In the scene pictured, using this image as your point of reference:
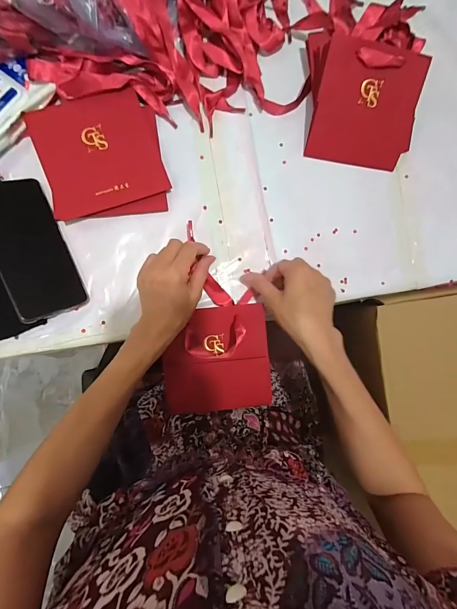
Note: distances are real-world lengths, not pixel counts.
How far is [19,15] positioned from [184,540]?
0.536m

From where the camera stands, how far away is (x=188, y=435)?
41.4 cm

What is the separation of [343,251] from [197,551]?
0.395 meters

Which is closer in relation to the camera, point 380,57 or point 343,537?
point 343,537

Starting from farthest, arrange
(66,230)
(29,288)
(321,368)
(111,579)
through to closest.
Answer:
1. (29,288)
2. (66,230)
3. (321,368)
4. (111,579)

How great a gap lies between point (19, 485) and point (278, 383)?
373 millimetres

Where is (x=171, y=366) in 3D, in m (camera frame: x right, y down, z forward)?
(-0.074, 0.079, 0.409)

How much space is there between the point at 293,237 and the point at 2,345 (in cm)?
40.2

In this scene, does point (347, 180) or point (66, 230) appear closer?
point (66, 230)

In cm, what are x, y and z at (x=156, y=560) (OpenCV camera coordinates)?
(-4.7, 16.9, 21.0)

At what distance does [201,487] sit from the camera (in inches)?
11.05

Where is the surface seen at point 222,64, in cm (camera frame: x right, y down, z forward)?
(-0.8, -32.4, 43.1)

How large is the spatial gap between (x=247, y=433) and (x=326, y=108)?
452 millimetres

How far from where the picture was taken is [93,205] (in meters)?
0.399

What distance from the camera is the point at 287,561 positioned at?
0.695 ft

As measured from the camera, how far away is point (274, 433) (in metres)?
0.464

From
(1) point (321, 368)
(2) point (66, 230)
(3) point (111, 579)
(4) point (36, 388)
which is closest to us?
(3) point (111, 579)

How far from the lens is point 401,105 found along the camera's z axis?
0.437 m

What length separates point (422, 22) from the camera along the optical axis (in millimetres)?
492

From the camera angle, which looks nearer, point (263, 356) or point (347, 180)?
point (263, 356)

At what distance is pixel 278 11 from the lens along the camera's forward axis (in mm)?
455

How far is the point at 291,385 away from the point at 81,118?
0.495 metres

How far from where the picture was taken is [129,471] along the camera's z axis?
1.299 feet
